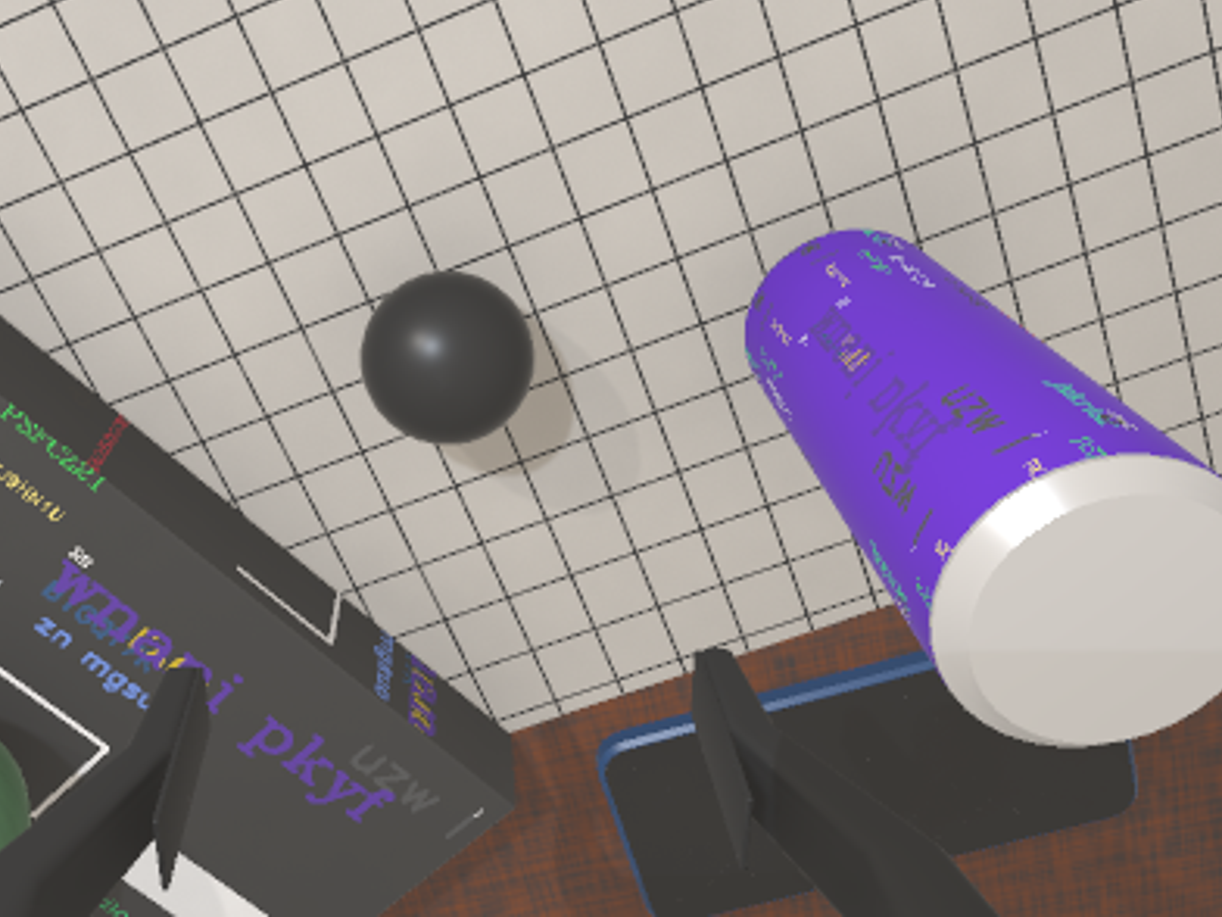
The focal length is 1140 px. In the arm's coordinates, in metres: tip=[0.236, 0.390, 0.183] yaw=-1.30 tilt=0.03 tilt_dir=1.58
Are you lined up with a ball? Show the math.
Ball: at (447, 357)
Spot straight below the gripper: (454, 407)
Error right in the image: about -0.001 m
Error up in the image: about 0.012 m
Image right, in the arm's axes = (cos(yaw), sin(yaw)) = (cos(-1.30), sin(-1.30)) = (0.267, -0.964)
Image up, in the arm's axes = (-sin(yaw), cos(yaw)) = (0.964, 0.267)
Move = error right * image right + error up * image up = -0.001 * (0.267, -0.964) + 0.012 * (0.964, 0.267) = (0.011, 0.004) m
Target = tip + move = (0.236, 0.390) + (0.011, 0.004) = (0.247, 0.394) m
Length of the move = sqrt(0.011^2 + 0.004^2) = 0.012 m
Lined up (within 0.02 m)? 0.012 < 0.02, so yes
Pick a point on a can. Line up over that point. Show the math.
Can: at (1008, 497)
Spot straight below the gripper: (454, 407)
Error right in the image: about 0.085 m
Error up in the image: about 0.024 m (measured parallel to the ground, though from here the point appears below the landing spot)
Image right, in the arm's axes = (cos(yaw), sin(yaw)) = (cos(-1.30), sin(-1.30)) = (0.267, -0.964)
Image up, in the arm's axes = (-sin(yaw), cos(yaw)) = (0.964, 0.267)
Move = error right * image right + error up * image up = 0.085 * (0.267, -0.964) + 0.024 * (0.964, 0.267) = (0.046, -0.076) m
Target = tip + move = (0.236, 0.390) + (0.046, -0.076) = (0.282, 0.314) m
Length of the move = sqrt(0.046^2 + (-0.076)^2) = 0.089 m
Lined up before moving (within 0.02 m)? 0.089 >= 0.02, so no
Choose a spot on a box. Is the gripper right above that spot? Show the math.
Box: at (17, 600)
Spot straight below the gripper: (454, 407)
Error right in the image: about -0.112 m
Error up in the image: about -0.057 m
Image right, in the arm's axes = (cos(yaw), sin(yaw)) = (cos(-1.30), sin(-1.30)) = (0.267, -0.964)
Image up, in the arm's axes = (-sin(yaw), cos(yaw)) = (0.964, 0.267)
Move = error right * image right + error up * image up = -0.112 * (0.267, -0.964) + (-0.057) * (0.964, 0.267) = (-0.085, 0.093) m
Target = tip + move = (0.236, 0.390) + (-0.085, 0.093) = (0.151, 0.483) m
Length of the move = sqrt((-0.085)^2 + 0.093^2) = 0.126 m
Lined up (within 0.02 m)? 0.126 >= 0.02, so no
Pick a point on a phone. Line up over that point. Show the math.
Phone: at (874, 743)
Spot straight below the gripper: (454, 407)
Error right in the image: about 0.123 m
Error up in the image: about -0.126 m
Image right, in the arm's axes = (cos(yaw), sin(yaw)) = (cos(-1.30), sin(-1.30)) = (0.267, -0.964)
Image up, in the arm's axes = (-sin(yaw), cos(yaw)) = (0.964, 0.267)
Move = error right * image right + error up * image up = 0.123 * (0.267, -0.964) + (-0.126) * (0.964, 0.267) = (-0.089, -0.152) m
Target = tip + move = (0.236, 0.390) + (-0.089, -0.152) = (0.147, 0.238) m
Length of the move = sqrt((-0.089)^2 + (-0.152)^2) = 0.176 m
Lined up before moving (within 0.02 m)? 0.176 >= 0.02, so no
